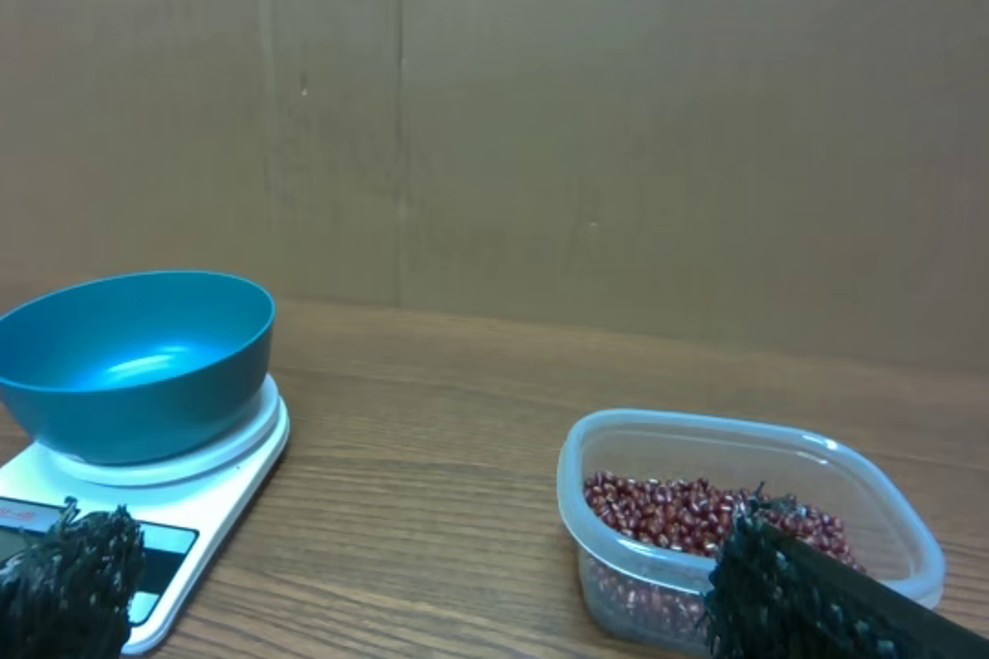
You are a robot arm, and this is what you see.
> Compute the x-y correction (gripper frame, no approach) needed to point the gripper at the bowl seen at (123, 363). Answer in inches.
left 8.9, then down 5.1
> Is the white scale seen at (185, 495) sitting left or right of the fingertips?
left
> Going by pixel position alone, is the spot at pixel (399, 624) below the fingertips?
yes
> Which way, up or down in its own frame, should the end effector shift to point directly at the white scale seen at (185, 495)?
down
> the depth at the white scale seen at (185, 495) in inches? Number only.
13.4
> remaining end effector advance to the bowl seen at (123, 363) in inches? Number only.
11.9
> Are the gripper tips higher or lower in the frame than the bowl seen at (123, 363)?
lower
